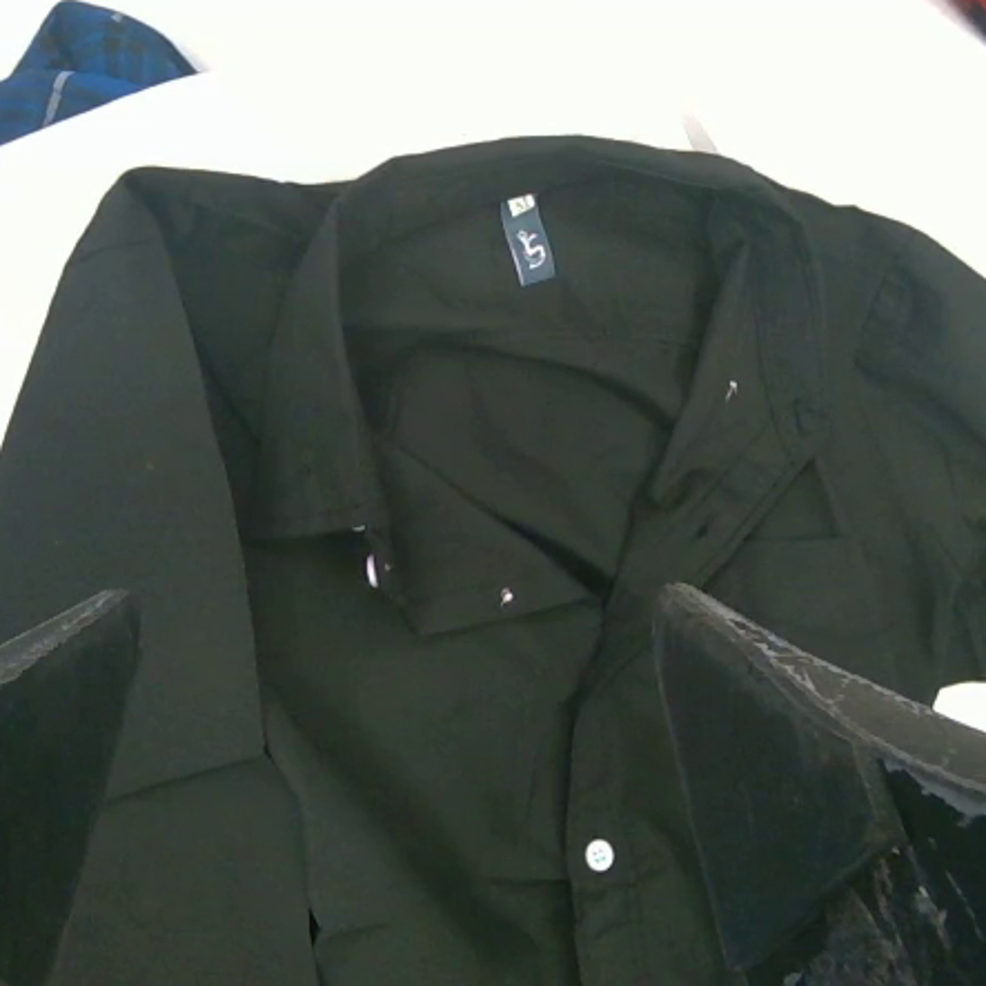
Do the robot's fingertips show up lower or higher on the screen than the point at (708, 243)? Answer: The robot's fingertips are lower in the image.
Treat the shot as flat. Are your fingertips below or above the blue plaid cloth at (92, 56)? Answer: In the shot, the fingertips are below the blue plaid cloth at (92, 56).
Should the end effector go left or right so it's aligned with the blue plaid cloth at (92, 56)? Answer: In this image, the blue plaid cloth at (92, 56) sits on the gripper's left.
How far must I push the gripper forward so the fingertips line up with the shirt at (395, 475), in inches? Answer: The remaining forward travel before the fingers are even with the shirt at (395, 475) is 5.2 in.
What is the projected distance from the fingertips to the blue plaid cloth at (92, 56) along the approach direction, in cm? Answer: Ignoring sideways offset, the blue plaid cloth at (92, 56) is ahead of the fingertips along the tool axis by 30.4 cm.
